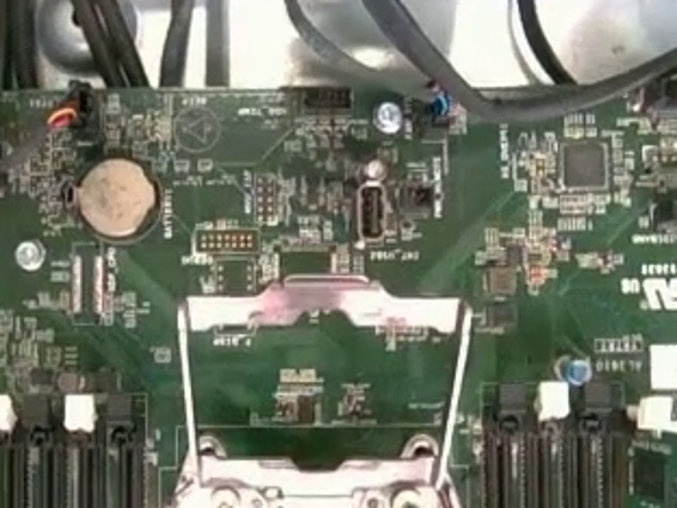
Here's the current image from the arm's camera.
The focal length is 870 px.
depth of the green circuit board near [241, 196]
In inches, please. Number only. 8.9
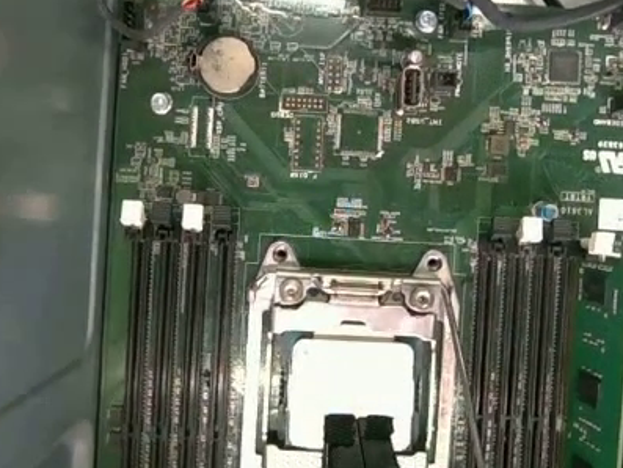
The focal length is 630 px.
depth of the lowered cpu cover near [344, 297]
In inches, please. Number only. 8.7
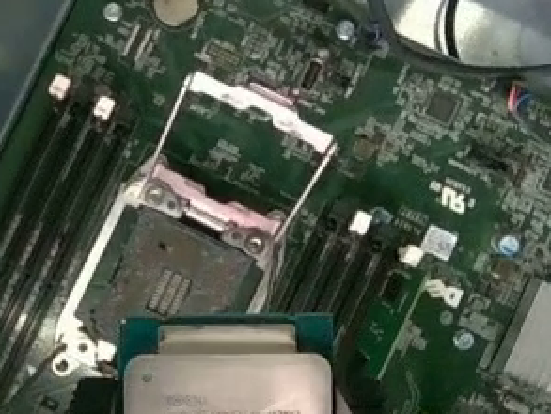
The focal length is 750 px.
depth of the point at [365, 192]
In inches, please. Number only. 12.9
